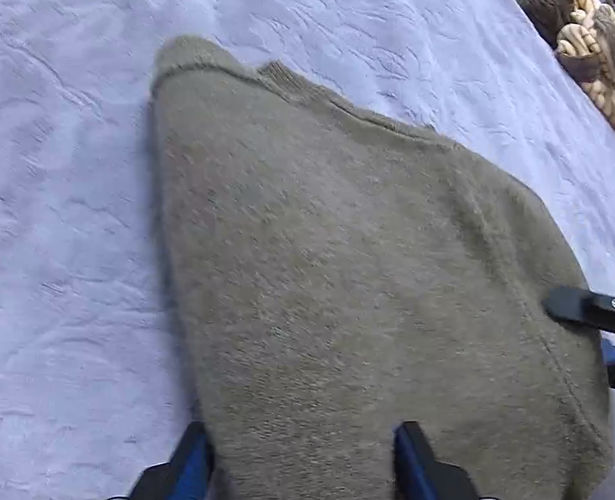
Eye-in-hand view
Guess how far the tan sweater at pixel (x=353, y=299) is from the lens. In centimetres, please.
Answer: 14.1
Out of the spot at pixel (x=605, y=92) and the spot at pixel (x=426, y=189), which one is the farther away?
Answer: spot at pixel (x=605, y=92)
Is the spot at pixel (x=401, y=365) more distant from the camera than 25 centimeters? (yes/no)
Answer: no
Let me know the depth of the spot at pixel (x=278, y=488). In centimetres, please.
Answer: 10.3
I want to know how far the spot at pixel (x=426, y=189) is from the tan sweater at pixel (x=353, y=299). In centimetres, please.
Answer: 9.0
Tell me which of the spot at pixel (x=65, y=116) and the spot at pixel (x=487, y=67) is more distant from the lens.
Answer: spot at pixel (x=487, y=67)
